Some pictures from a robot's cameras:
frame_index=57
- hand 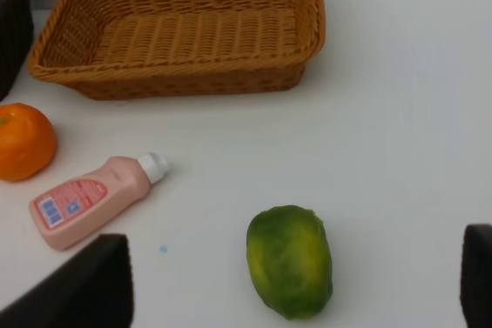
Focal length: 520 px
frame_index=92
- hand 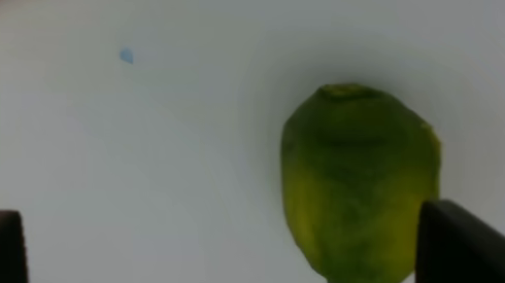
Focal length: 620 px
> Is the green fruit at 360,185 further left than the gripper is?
no
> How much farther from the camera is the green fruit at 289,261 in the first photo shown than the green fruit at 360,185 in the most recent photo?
129 millimetres
